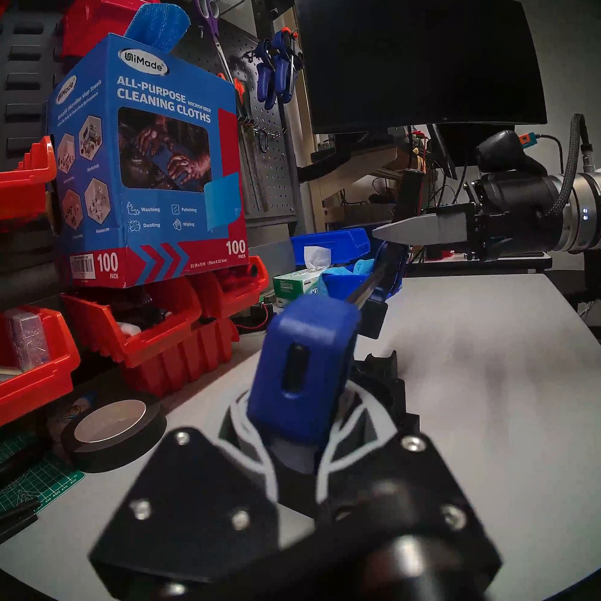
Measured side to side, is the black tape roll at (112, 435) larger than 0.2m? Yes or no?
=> no
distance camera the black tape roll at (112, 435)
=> ~26.5cm
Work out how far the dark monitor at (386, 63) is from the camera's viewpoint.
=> ~57.5cm
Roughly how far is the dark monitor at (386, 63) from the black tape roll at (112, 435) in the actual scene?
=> ~81.7cm
